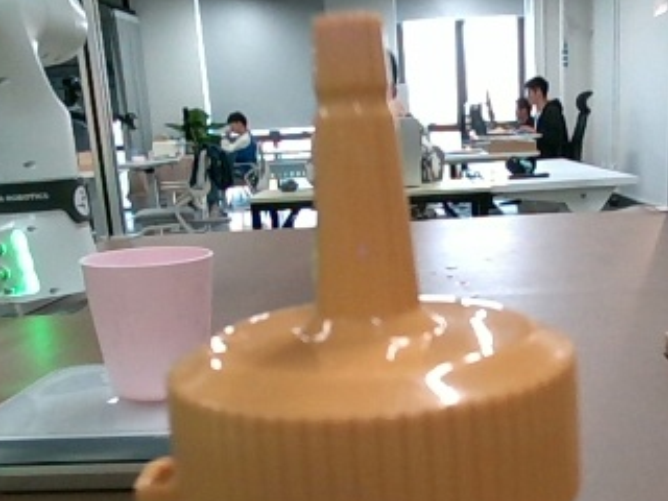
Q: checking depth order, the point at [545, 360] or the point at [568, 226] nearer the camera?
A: The point at [545, 360].
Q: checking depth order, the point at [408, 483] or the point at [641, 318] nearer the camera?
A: The point at [408, 483].
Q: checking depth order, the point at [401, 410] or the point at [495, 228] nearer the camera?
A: The point at [401, 410].
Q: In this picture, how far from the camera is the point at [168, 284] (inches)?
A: 18.3 inches.
